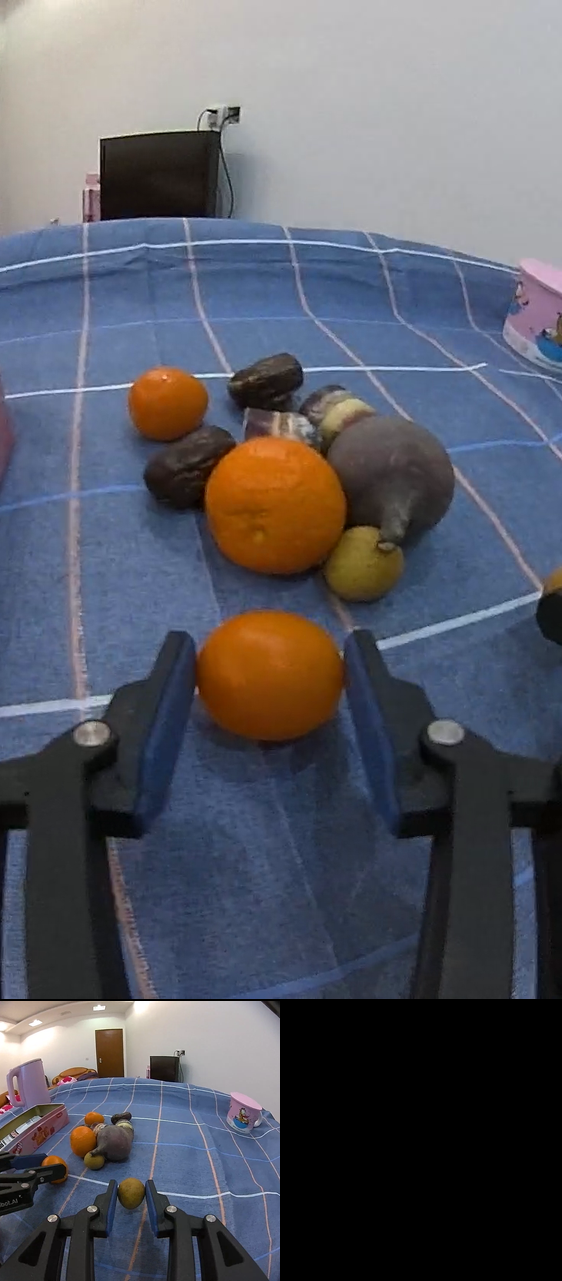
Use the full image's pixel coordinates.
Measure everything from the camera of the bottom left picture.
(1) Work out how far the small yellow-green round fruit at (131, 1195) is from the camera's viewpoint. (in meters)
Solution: 0.102
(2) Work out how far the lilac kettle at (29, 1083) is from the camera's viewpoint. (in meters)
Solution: 0.336
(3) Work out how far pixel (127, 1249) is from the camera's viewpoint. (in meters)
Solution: 0.087
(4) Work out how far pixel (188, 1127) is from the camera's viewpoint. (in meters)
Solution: 0.267
